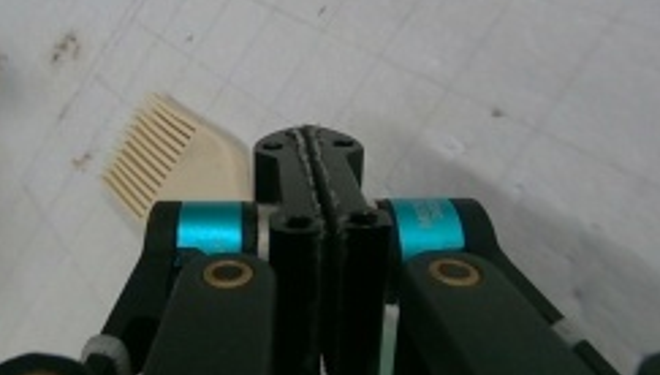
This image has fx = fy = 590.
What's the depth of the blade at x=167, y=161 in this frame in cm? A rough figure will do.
about 16cm
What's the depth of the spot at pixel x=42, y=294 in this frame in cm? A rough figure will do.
about 17cm
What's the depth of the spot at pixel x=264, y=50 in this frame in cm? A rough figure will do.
about 16cm
